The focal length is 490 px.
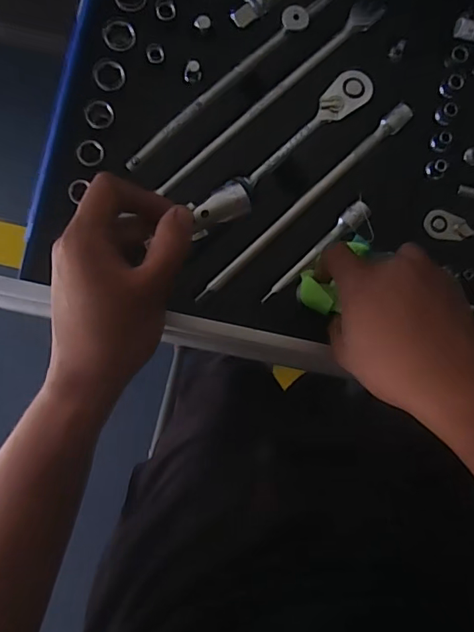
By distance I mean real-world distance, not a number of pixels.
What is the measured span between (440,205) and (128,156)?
26.5cm

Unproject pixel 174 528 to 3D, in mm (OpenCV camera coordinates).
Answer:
(-49, 167, 380)

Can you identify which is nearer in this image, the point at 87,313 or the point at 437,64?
the point at 87,313

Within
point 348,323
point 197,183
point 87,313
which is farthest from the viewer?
point 197,183

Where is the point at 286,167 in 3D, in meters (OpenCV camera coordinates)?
(0.041, -0.123, 0.409)

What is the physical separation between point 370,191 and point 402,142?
0.055 metres

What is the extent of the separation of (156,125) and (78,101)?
60mm

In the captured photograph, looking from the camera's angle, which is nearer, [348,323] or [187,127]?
[348,323]

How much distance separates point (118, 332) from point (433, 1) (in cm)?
38.6

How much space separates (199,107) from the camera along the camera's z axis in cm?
39.8

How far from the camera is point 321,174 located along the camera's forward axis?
414mm

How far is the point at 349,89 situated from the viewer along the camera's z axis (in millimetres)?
420

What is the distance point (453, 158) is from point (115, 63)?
0.292 meters

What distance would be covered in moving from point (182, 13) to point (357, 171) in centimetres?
19.0

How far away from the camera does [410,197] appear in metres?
0.423

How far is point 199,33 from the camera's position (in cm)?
40.2

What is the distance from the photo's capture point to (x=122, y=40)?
0.387m

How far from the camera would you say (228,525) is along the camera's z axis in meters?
0.385

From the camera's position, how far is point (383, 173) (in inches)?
16.58

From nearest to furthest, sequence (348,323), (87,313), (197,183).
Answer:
(87,313), (348,323), (197,183)

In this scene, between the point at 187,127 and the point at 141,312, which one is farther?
the point at 187,127

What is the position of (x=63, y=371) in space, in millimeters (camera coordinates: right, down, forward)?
(-100, 32, 281)

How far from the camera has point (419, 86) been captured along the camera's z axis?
42.7 centimetres
